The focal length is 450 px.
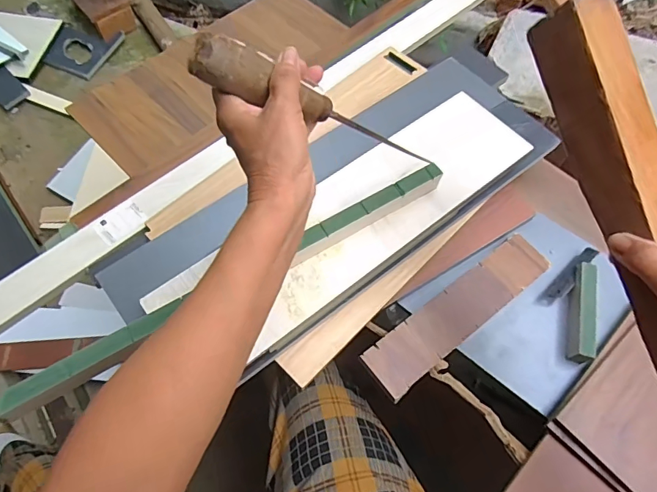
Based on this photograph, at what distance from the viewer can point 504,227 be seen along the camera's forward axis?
0.59 metres

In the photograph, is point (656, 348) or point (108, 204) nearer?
point (656, 348)

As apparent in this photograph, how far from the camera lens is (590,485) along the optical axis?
0.47 meters

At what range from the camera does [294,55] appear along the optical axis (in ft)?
1.05

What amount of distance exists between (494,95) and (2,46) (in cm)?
143.2

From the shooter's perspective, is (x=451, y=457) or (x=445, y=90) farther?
(x=445, y=90)

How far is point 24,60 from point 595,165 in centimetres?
156.5

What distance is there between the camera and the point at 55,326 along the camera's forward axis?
1.00 meters

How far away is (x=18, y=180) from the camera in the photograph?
3.877ft

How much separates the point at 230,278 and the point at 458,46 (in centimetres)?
146.5

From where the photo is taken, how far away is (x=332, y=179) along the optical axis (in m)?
0.53

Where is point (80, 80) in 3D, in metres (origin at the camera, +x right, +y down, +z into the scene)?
(-0.778, -0.517, 1.355)

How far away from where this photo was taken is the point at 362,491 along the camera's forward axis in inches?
18.21

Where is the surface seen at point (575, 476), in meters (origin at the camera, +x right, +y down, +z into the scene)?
(0.245, 0.231, 0.471)

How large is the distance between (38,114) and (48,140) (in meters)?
0.11

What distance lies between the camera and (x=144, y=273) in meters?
0.56

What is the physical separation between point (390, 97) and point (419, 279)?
28.2 cm

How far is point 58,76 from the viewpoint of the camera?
1343mm

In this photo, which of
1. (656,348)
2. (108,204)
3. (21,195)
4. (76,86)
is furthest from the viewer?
(76,86)

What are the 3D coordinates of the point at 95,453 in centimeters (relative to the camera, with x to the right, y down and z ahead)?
(-12.8, 11.4, 23.7)

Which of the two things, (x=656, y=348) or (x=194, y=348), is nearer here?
(x=194, y=348)

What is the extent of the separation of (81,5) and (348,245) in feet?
4.58

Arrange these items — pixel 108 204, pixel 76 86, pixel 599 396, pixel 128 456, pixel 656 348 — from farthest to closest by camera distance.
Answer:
pixel 76 86 → pixel 108 204 → pixel 599 396 → pixel 656 348 → pixel 128 456
